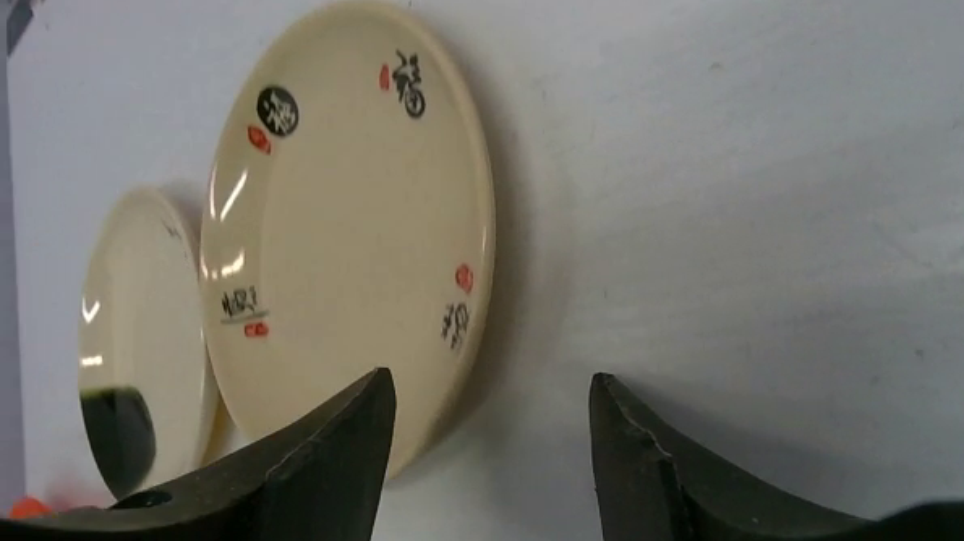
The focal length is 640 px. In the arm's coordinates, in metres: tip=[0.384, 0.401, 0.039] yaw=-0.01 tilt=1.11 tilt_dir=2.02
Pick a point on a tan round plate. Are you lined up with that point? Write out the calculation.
Tan round plate: at (349, 216)
Spot straight below the gripper: (537, 388)
Offset right in the picture ≈ -0.076 m
Offset up in the picture ≈ 0.053 m
Picture right, in the arm's axes = (cos(yaw), sin(yaw)) = (cos(-0.01), sin(-0.01)) = (1.000, -0.010)
Picture up, in the arm's axes = (-sin(yaw), cos(yaw)) = (0.010, 1.000)
Move = offset right × picture right + offset up × picture up = -0.076 × (1.000, -0.010) + 0.053 × (0.010, 1.000) = (-0.075, 0.054) m
New position = tip + move = (0.384, 0.401) + (-0.075, 0.054) = (0.309, 0.455) m
Length of the move = √((-0.075)² + 0.054²) = 0.092 m
Lined up (within 0.02 m)? 0.092 ≥ 0.02, so no
